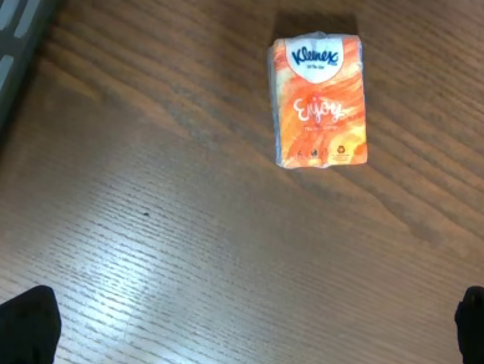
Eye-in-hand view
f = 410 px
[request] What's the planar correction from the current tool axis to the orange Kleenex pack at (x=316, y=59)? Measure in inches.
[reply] right by 1.4, up by 1.1
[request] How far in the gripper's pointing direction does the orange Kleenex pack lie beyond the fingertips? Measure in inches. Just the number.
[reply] 6.4
